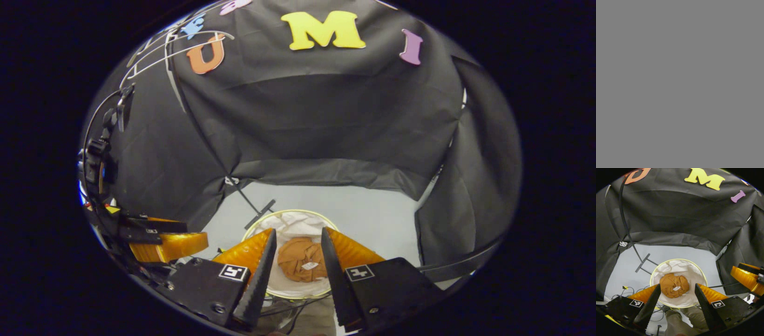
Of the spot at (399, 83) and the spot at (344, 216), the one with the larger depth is the spot at (344, 216).
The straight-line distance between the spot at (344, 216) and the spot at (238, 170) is 36 inches.
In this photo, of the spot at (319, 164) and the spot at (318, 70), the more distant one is the spot at (319, 164).
